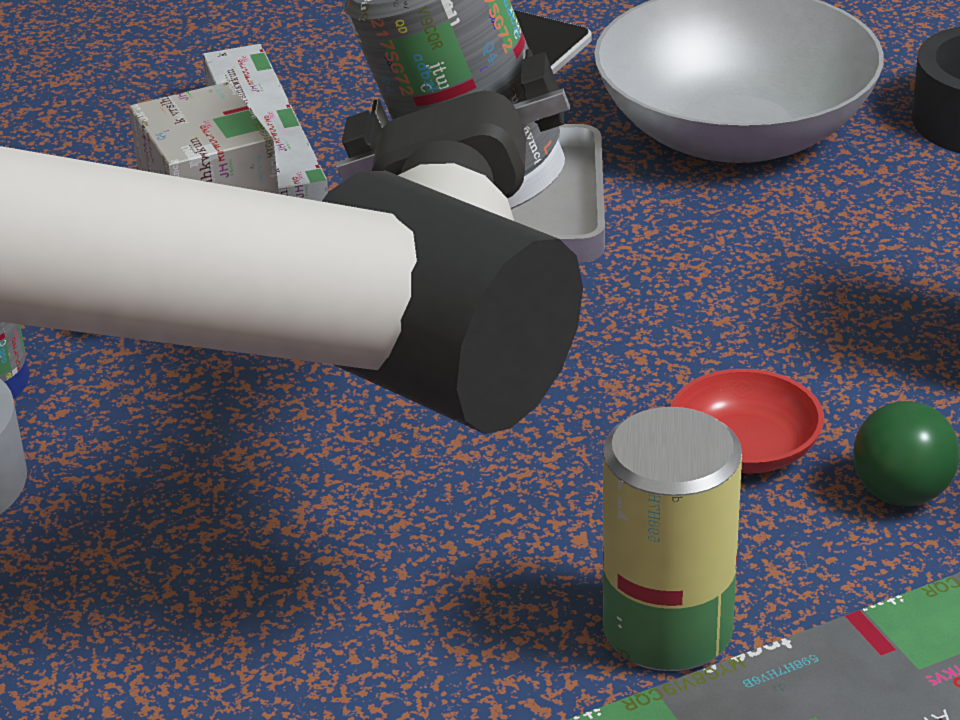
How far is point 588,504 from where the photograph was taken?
1214mm

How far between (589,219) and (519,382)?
0.423 meters

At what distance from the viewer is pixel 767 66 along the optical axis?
61.91 inches

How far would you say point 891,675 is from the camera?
1067 mm

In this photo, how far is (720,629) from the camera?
3.607ft

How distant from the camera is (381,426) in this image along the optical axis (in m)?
1.276

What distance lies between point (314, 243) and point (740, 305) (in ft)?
1.485

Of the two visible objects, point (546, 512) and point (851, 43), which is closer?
point (546, 512)

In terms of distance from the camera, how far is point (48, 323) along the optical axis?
3.071 feet

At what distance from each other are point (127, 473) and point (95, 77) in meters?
0.469

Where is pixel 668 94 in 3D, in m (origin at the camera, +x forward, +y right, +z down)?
(1.558, 0.132, -0.187)

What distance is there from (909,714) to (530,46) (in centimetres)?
72.0

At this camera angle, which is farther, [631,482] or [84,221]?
[631,482]

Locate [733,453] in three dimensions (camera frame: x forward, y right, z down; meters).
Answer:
(1.052, 0.120, 0.044)

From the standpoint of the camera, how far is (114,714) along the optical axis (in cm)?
109.5

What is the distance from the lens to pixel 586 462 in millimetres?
1243

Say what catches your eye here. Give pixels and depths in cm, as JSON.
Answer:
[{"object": "can", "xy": [670, 537], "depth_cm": 105.0}]

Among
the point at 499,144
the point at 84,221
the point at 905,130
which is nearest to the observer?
the point at 84,221
